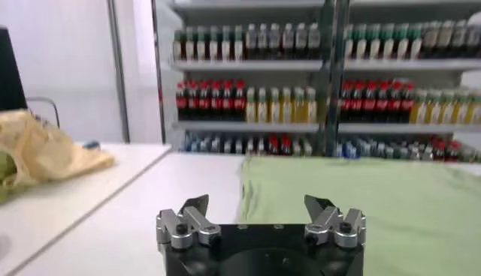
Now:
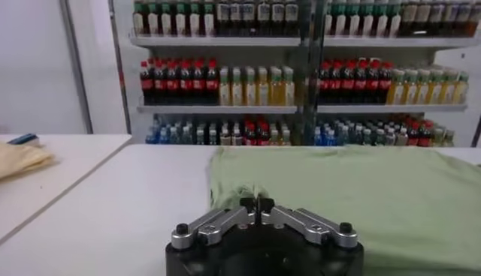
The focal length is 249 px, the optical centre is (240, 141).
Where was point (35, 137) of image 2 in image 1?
[98, 144]
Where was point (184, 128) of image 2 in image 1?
[213, 143]
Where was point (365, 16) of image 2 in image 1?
[386, 40]
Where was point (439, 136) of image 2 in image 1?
[468, 157]
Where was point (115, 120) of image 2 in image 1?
[150, 135]
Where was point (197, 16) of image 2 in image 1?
[228, 43]
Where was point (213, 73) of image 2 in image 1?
[240, 93]
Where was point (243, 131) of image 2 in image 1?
[267, 147]
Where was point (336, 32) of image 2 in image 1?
[357, 55]
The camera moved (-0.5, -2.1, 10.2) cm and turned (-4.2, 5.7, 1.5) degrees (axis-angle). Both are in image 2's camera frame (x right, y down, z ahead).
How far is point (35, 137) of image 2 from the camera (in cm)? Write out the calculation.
Match in image 1: (98, 144)
Lens distortion: small
Corrected for the turn = (98, 144) rotated by (4.2, -5.7, -1.5) degrees = (63, 130)
Shift in x = 63 − 35 = 28 px
Pixels from centre = 63 − 240 = -177 px
Depth = (focal length × move right − pixels from centre × move ahead) / shift = (249 × (-0.5) − (-177) × 10.2) / 28 = (-124.5 − (-1805.4)) / 28 = 1680.9 / 28 = 60.0 cm
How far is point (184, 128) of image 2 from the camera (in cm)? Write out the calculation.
Match in image 1: (213, 143)
Lens distortion: small
Corrected for the turn = (213, 143) rotated by (4.2, -5.7, -1.5) degrees = (187, 126)
Shift in x = 187 − 184 = 3 px, too small to triangulate
Depth ≈ 142.9 cm
